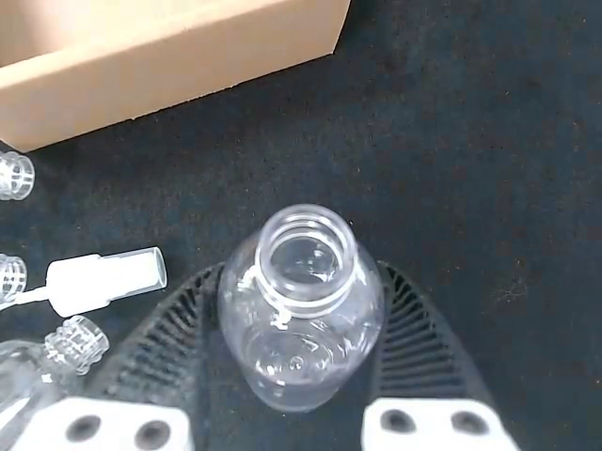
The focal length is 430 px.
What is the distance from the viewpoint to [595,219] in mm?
206

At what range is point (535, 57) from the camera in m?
0.22

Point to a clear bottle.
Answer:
[303,315]

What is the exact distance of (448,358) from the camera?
0.09 metres

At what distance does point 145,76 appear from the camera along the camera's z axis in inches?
6.36

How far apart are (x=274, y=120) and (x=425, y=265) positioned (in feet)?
0.33

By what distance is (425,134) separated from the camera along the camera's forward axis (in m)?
0.21

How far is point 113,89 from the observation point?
6.42 inches

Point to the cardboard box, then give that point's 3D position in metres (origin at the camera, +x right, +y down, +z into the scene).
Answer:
(169, 56), at (-0.045, -0.059, 0.153)

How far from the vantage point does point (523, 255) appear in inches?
7.97

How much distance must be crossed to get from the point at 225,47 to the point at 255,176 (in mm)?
60

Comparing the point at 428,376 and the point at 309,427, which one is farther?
the point at 309,427

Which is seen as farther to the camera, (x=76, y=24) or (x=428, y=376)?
(x=76, y=24)

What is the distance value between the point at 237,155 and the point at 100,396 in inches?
5.40

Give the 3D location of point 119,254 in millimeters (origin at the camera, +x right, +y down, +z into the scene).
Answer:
(-76, 14, 187)

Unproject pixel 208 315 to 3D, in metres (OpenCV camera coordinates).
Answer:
(-0.023, 0.025, 0.115)

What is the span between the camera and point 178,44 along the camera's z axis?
0.478ft

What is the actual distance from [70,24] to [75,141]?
0.201 ft
